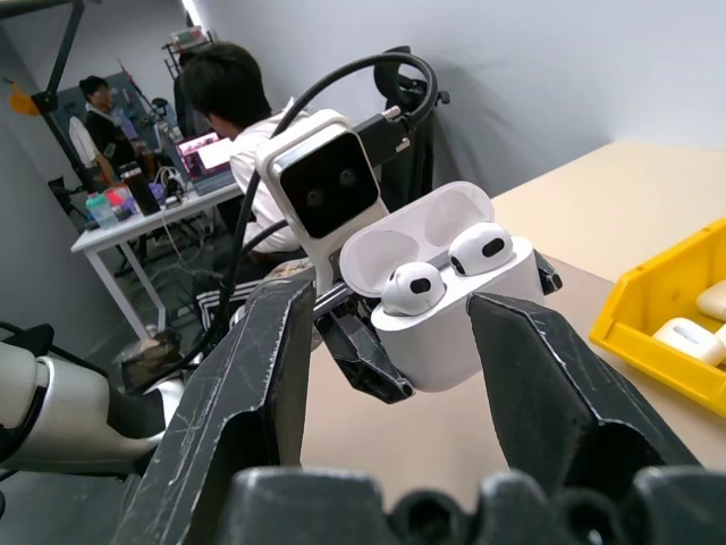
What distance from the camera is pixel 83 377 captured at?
0.293 m

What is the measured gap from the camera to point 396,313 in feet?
0.481

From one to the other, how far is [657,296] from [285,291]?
1.265 ft

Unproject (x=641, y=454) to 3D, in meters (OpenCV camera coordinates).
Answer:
(0.037, 0.024, 0.057)

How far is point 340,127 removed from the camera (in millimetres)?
190

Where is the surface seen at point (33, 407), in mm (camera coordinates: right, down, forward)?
(-189, 79, 259)

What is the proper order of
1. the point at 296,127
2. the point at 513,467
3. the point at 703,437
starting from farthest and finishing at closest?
the point at 703,437 > the point at 296,127 > the point at 513,467

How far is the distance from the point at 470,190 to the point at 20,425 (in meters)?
0.275

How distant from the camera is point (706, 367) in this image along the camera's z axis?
28.3 cm

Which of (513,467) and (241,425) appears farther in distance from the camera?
(513,467)

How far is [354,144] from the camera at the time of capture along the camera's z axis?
0.190m

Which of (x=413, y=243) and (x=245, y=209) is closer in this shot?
(x=413, y=243)

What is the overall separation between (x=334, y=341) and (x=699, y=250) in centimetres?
35.8

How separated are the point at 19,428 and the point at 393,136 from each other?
262 mm

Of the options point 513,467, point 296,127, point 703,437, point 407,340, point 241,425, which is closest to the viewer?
point 241,425

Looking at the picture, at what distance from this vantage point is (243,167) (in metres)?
1.134

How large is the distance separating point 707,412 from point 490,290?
26.9 centimetres

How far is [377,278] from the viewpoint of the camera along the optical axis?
6.49 inches

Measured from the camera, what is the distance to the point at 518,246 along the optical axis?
0.478 feet

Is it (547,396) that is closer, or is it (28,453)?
(547,396)

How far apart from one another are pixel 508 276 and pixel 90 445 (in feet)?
0.933

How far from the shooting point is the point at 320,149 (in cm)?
18.4

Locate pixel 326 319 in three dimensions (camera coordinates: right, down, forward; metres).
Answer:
(-0.012, 0.019, 0.177)
